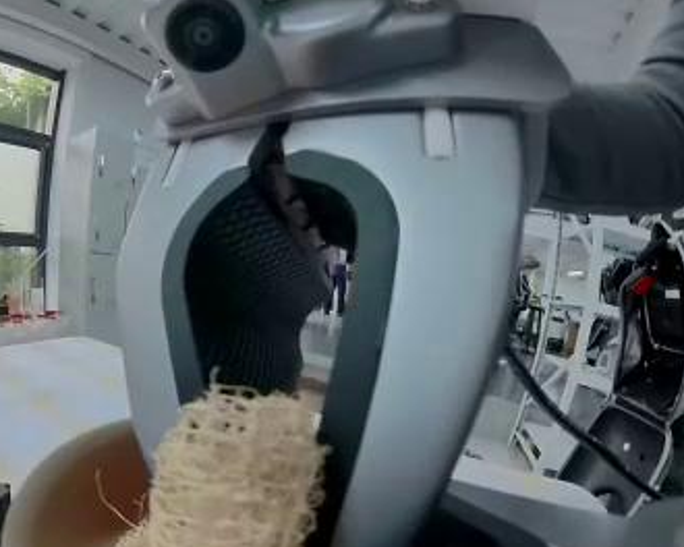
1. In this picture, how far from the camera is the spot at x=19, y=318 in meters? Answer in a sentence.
The spot at x=19, y=318 appears at a camera distance of 1.4 m.
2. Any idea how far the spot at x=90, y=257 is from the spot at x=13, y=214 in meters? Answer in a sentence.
Measured point to point, the spot at x=90, y=257 and the spot at x=13, y=214 are 0.9 m apart.
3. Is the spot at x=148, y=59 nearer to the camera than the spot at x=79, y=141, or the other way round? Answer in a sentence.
Between the spot at x=79, y=141 and the spot at x=148, y=59, the lens is nearest to the spot at x=79, y=141.
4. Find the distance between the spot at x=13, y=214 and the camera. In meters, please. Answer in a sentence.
The distance between the camera and the spot at x=13, y=214 comes out to 1.5 m.
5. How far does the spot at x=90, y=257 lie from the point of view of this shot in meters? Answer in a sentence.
The spot at x=90, y=257 is at a depth of 1.6 m.
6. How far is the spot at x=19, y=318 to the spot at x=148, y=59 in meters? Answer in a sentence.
distance from the spot at x=19, y=318 to the spot at x=148, y=59 is roughly 2.6 m
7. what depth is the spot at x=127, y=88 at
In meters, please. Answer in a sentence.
The range from the camera to the spot at x=127, y=88 is 2.3 m.
